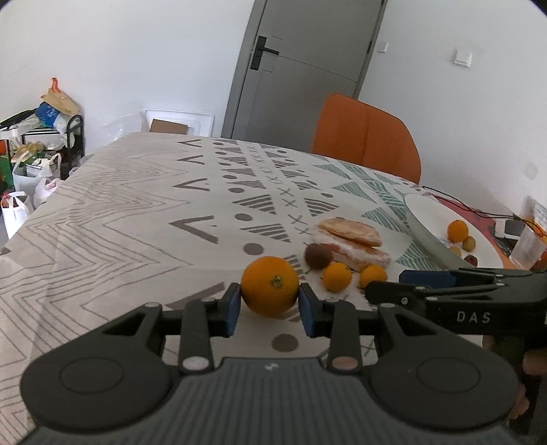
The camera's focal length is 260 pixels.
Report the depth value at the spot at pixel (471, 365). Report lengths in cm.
4.6 cm.
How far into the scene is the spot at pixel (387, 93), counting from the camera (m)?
1.307 m.
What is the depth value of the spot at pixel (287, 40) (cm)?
129.4 cm.
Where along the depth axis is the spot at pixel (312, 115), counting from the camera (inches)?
64.5 in.
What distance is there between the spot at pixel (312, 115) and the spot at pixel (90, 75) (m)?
1.566 m.
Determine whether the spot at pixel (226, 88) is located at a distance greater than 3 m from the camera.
No.
